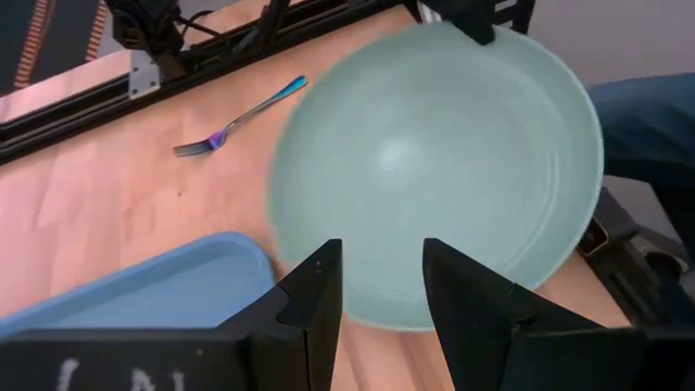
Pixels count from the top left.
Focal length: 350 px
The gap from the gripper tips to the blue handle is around 43.2 cm.
